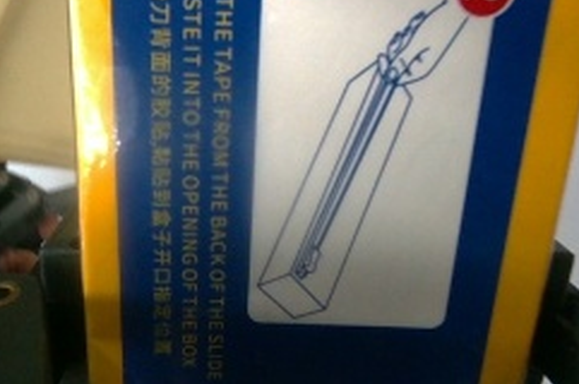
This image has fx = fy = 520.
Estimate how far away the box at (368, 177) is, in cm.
6.7
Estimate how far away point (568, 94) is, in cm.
6.3
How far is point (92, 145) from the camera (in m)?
0.067
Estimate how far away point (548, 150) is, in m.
0.065
